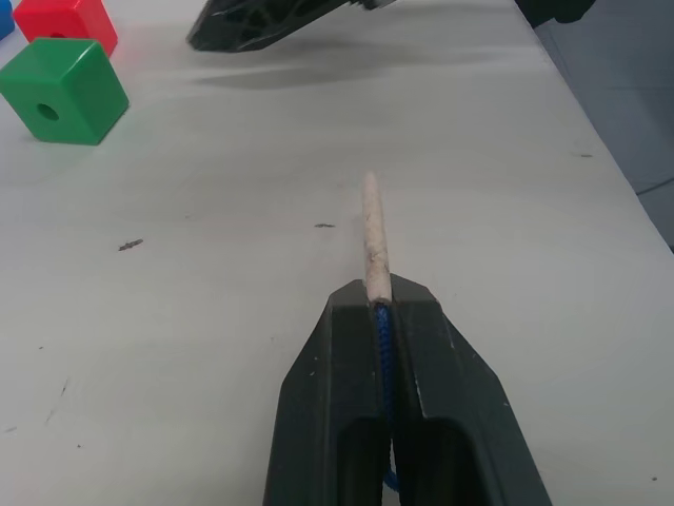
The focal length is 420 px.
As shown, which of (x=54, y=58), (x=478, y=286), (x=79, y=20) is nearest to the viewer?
(x=478, y=286)

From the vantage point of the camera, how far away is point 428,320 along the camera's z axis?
2.89 inches

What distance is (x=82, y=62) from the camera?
0.153 meters

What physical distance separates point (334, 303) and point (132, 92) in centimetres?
17.4

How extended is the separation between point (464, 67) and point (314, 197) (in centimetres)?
10.8

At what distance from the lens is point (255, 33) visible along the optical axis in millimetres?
176

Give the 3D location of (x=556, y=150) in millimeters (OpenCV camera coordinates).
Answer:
(83, -38, 153)

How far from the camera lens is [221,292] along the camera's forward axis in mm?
121

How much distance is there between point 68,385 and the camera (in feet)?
0.352

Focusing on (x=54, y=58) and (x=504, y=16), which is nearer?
(x=54, y=58)

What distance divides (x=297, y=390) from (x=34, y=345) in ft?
0.315

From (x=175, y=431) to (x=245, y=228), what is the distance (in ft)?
0.210

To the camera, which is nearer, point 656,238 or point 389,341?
point 389,341

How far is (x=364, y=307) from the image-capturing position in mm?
76

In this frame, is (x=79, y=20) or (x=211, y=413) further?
(x=79, y=20)

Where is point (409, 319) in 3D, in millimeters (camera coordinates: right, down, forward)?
(13, 12, 73)

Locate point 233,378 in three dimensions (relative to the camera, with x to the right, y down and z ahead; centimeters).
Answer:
(-2.6, 3.2, 10.4)

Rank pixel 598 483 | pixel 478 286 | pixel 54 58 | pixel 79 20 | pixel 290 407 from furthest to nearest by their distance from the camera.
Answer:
1. pixel 79 20
2. pixel 54 58
3. pixel 478 286
4. pixel 598 483
5. pixel 290 407

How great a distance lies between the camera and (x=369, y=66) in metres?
0.192

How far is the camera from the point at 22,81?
0.148 metres

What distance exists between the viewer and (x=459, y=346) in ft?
0.229

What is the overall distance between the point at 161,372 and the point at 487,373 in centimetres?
8.2

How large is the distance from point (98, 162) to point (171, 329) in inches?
3.60
